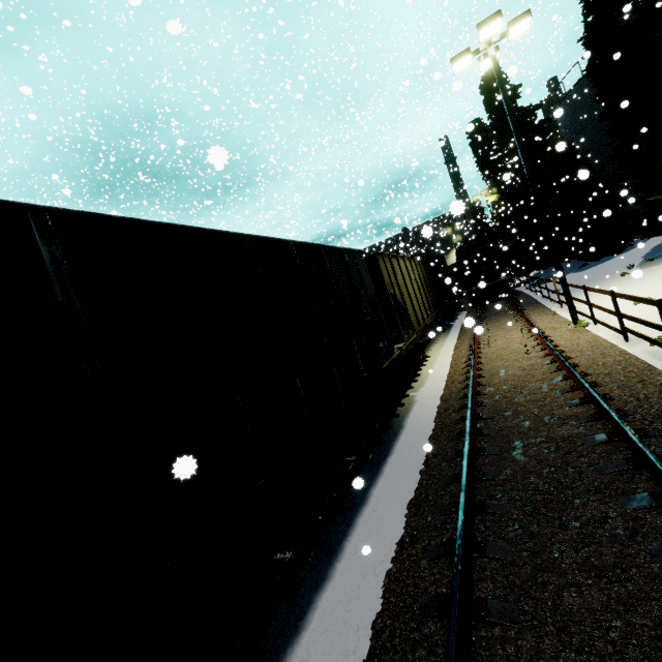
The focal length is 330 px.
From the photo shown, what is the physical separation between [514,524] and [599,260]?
24.3 m

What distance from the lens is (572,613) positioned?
2.69 m

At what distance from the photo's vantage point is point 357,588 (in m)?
3.67

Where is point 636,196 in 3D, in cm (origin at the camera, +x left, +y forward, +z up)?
(-2084, 2256, 920)

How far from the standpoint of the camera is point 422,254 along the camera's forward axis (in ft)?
75.4

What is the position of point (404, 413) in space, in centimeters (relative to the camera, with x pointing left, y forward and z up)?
(-186, 834, -207)

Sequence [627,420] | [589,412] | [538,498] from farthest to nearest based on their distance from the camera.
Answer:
[589,412], [627,420], [538,498]

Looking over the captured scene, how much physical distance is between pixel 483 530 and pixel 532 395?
4067 mm

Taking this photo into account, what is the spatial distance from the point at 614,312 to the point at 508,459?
6686 mm

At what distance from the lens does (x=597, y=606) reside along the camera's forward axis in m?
2.68

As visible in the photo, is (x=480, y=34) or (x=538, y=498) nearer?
(x=538, y=498)

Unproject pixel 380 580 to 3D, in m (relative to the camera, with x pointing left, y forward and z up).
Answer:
(-0.55, 3.74, -2.82)

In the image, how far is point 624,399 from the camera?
553 cm

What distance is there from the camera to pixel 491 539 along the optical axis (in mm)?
3660

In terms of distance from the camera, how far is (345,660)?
2.99 metres

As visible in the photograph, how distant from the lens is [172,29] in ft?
7.74

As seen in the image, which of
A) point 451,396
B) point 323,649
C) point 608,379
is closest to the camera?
point 323,649

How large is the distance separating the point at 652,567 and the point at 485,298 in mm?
30386

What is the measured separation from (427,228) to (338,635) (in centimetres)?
440

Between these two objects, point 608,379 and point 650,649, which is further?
point 608,379

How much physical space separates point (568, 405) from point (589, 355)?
2.98 metres

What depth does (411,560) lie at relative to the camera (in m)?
3.83

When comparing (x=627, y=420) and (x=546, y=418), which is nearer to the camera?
(x=627, y=420)
